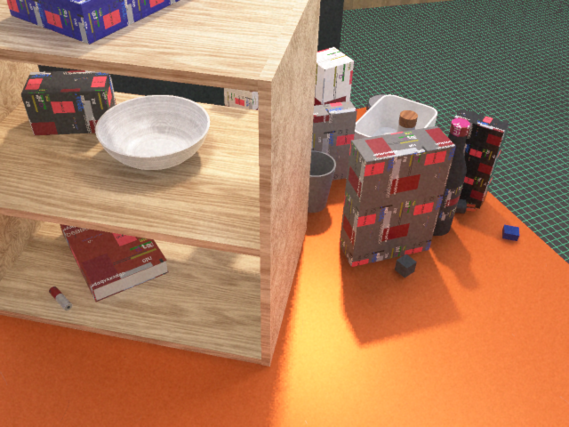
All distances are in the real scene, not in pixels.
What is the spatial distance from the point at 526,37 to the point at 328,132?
3.134 metres

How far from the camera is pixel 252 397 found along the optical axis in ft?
2.780

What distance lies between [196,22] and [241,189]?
237mm

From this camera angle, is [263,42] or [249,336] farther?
[249,336]

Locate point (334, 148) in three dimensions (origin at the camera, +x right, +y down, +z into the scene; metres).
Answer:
(0.100, -0.130, 1.170)

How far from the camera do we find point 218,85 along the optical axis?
1.914 feet

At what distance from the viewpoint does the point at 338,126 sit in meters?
1.138

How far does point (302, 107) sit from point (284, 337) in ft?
1.188

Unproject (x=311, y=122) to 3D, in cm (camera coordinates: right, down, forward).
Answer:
(4.3, -14.6, 94.0)

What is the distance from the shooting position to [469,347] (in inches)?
36.19

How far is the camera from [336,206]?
1164 millimetres

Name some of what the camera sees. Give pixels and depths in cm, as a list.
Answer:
- bowl (153, 131): 89.8 cm

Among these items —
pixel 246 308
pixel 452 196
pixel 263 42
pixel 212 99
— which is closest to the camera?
pixel 263 42

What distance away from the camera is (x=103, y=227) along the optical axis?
29.83 inches

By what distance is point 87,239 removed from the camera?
102.0cm

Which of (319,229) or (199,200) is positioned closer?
(199,200)

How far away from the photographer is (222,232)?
0.746m

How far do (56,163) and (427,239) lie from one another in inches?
24.94
